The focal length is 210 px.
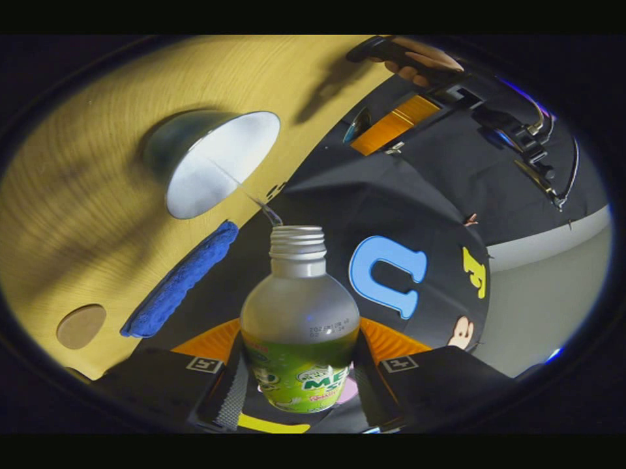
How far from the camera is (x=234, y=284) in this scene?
0.53 m

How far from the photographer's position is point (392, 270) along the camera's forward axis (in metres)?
0.62

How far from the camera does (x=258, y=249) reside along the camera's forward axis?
0.59 metres

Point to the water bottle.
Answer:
(299, 326)

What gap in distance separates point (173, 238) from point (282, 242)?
19.1 cm

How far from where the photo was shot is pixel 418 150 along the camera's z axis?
621mm

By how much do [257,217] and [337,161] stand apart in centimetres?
32.9

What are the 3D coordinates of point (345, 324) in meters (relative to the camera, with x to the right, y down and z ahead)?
(0.017, 0.050, 0.092)

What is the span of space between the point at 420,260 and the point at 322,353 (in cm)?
64.6

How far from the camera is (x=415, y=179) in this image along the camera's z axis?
0.63 m

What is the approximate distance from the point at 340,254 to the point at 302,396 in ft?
1.82

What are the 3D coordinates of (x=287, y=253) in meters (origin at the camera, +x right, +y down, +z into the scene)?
(-0.012, 0.011, 0.099)

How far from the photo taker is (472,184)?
60.2 centimetres

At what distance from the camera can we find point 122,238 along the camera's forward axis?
4.44 inches

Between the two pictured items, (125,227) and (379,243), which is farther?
(379,243)

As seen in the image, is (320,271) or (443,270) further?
(443,270)

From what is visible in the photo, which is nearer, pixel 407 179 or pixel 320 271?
pixel 320 271

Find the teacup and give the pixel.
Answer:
(221, 163)

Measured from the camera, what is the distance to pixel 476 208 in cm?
61.0
